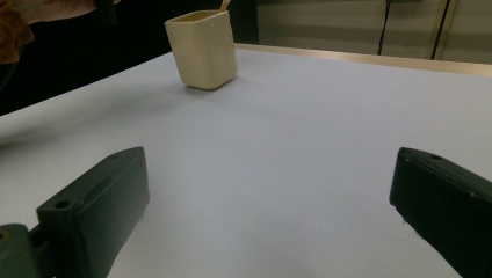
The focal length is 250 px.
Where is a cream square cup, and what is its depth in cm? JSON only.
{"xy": [199, 30], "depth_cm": 36.0}
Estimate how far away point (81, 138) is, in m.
0.35
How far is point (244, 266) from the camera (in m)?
0.17
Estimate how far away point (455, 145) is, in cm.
23.3
